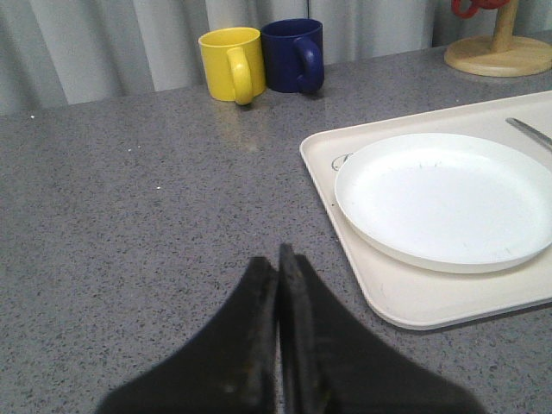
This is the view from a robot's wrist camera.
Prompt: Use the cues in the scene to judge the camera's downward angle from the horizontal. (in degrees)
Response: 38 degrees

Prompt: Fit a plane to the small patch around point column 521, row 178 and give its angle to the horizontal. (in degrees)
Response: 27 degrees

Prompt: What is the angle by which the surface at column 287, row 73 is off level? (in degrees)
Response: 86 degrees

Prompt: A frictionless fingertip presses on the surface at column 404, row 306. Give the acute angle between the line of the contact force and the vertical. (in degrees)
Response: 0 degrees

